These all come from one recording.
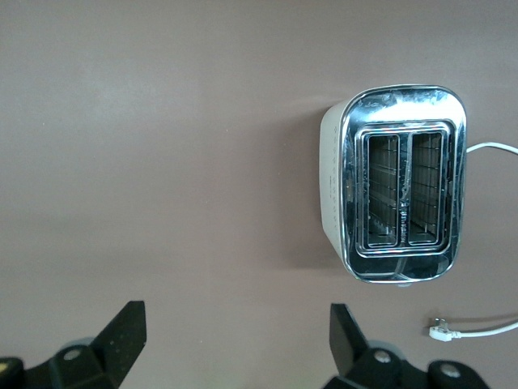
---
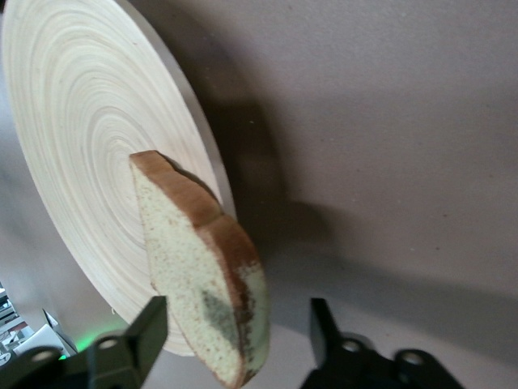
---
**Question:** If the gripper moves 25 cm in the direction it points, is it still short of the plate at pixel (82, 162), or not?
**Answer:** no

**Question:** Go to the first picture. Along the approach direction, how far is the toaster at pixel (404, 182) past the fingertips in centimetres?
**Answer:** Estimated 23.2 cm.

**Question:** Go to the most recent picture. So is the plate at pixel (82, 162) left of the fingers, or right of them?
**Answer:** Easy: left.

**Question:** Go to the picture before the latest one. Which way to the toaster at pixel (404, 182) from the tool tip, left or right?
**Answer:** My answer: right.

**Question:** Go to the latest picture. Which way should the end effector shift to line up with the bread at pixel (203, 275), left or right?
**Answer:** Left!

